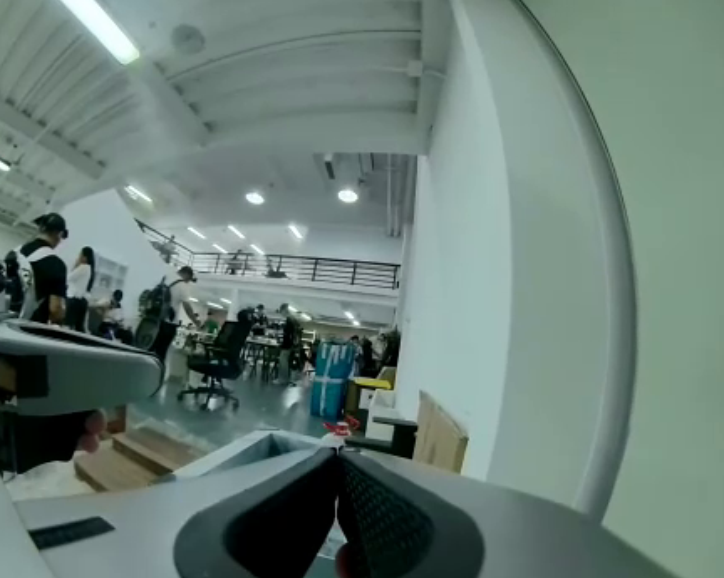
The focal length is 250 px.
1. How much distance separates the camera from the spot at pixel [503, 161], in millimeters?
376 mm
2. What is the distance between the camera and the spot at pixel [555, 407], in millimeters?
268 mm
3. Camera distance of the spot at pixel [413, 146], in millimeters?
1854 mm
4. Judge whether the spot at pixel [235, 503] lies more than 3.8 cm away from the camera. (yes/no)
Yes
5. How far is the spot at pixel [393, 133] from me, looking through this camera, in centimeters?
182.2 cm
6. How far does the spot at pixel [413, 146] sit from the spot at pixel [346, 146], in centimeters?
52.5 cm
